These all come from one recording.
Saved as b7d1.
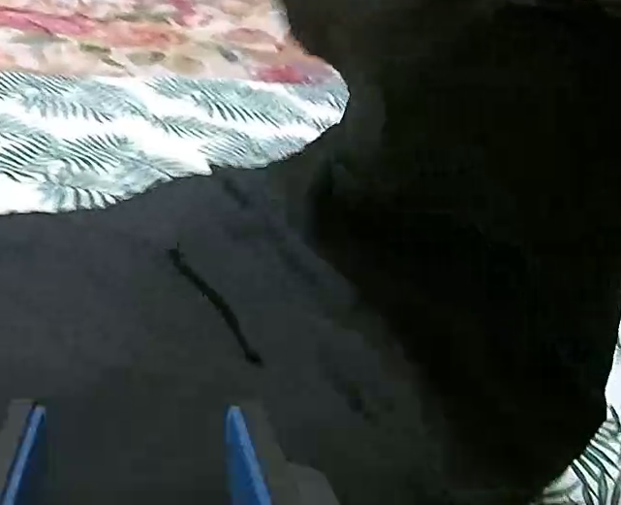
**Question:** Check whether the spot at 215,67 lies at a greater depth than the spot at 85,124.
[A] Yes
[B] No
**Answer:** A

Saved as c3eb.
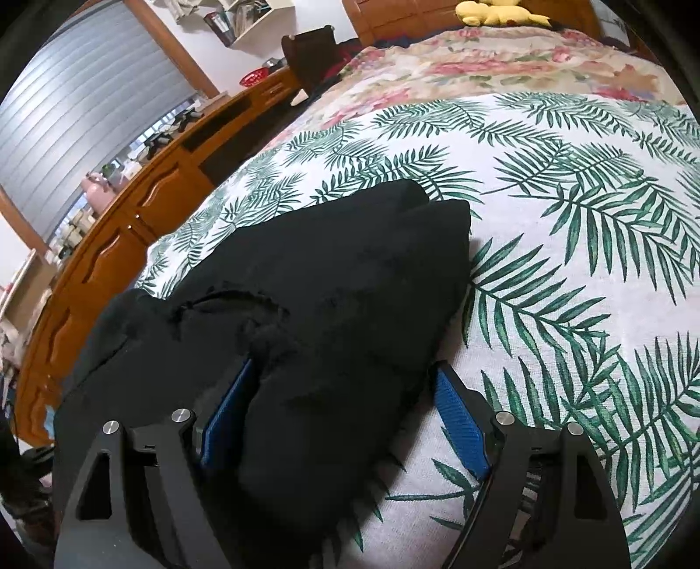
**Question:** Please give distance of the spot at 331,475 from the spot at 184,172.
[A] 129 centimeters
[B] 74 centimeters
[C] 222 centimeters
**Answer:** A

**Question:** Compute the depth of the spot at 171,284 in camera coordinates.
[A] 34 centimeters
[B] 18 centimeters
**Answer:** A

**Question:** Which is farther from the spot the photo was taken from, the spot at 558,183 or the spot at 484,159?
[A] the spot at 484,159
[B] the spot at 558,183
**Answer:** A

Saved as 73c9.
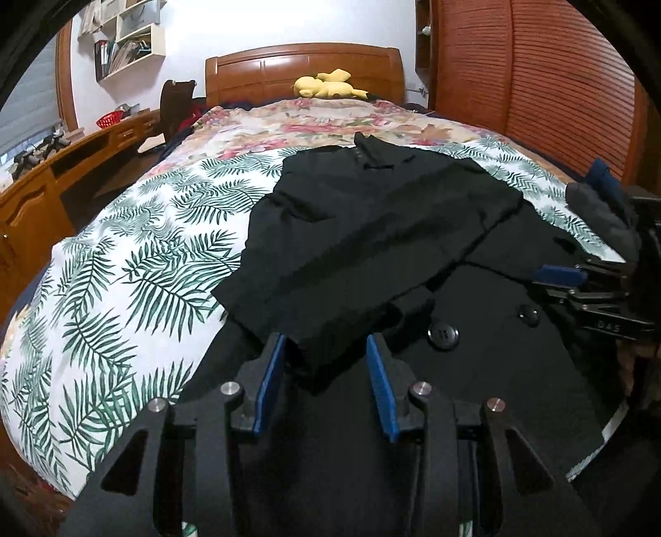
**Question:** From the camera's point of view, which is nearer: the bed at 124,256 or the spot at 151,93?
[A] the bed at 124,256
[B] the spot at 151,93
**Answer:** A

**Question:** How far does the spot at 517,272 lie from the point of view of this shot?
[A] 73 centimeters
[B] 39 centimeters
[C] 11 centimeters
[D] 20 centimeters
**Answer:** D

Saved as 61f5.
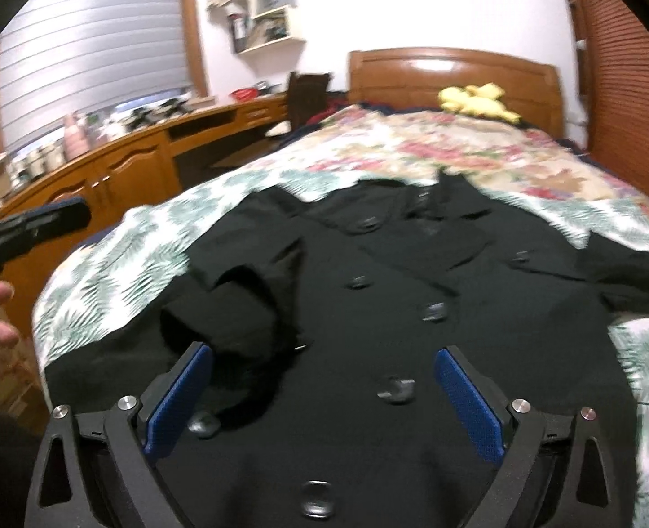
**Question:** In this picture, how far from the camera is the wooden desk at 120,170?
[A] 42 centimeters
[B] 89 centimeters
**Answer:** B

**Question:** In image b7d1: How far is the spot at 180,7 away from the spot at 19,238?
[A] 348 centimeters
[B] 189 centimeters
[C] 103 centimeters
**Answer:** C

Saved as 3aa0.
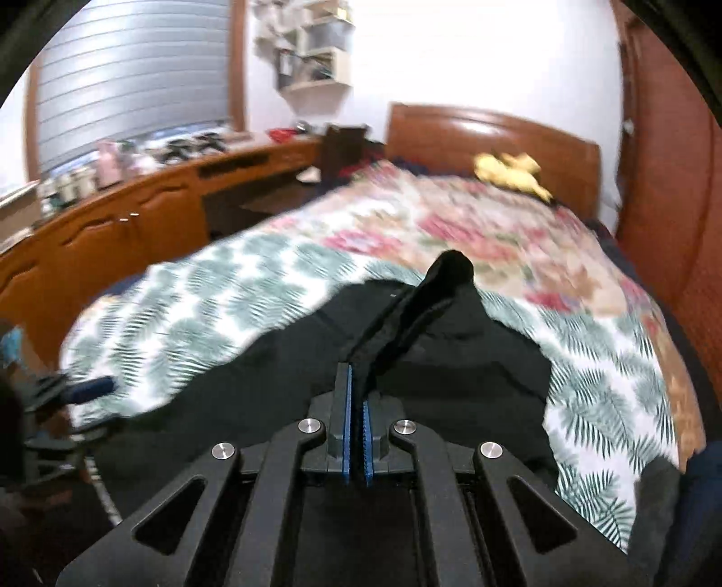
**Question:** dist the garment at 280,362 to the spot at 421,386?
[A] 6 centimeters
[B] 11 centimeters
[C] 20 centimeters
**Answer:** C

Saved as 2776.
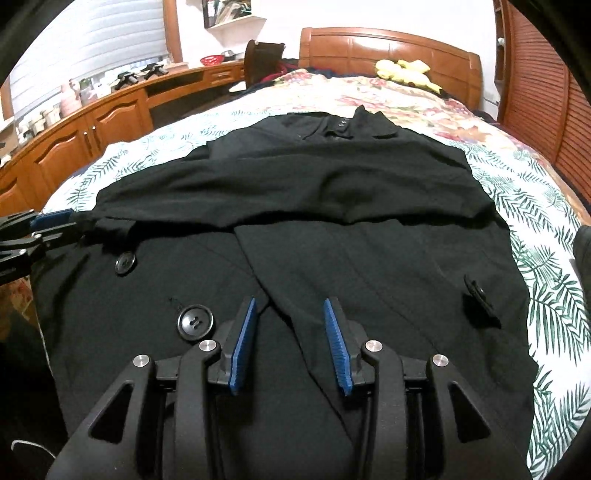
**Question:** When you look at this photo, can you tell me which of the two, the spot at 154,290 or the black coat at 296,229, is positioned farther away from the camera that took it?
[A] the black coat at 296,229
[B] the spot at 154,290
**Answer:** A

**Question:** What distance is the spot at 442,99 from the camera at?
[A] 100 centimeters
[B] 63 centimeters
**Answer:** A

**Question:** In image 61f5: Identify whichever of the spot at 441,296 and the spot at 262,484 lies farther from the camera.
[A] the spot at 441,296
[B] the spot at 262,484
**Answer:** A

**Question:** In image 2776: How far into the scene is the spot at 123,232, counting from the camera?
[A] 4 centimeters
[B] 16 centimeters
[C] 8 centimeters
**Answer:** B

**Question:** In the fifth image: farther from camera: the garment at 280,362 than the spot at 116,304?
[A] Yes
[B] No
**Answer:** B

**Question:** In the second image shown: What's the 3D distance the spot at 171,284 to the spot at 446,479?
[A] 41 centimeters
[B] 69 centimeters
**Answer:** A

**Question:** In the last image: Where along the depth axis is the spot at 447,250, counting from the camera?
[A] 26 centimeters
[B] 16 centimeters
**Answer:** B

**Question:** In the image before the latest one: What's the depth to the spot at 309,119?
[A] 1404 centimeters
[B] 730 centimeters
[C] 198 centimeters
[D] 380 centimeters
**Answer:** C

